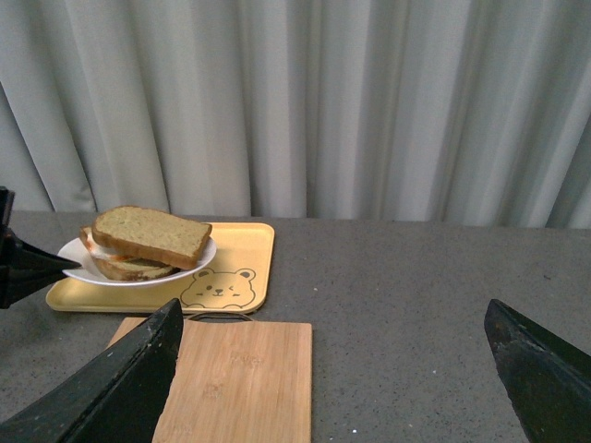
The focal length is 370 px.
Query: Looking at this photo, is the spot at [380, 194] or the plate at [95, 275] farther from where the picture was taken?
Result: The spot at [380, 194]
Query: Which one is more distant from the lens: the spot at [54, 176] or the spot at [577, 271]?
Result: The spot at [54, 176]
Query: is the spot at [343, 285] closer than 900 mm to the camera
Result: Yes
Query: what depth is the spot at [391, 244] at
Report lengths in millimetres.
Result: 653 mm
